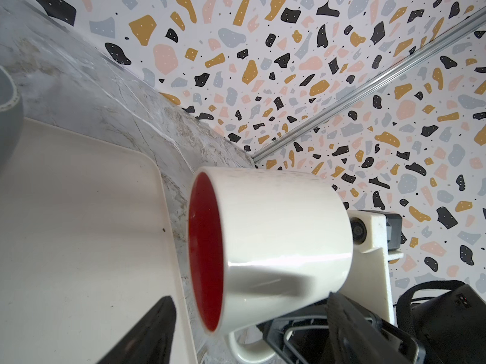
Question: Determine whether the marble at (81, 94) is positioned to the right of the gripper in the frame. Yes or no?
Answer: no

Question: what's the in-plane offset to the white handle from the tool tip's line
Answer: left by 0.1 centimeters, then down by 5.2 centimeters

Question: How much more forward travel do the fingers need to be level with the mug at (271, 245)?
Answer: 0.7 centimeters

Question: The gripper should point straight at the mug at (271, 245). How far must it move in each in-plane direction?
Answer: right by 0.8 centimeters, then up by 2.7 centimeters

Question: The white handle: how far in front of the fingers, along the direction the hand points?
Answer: 0.7 centimeters

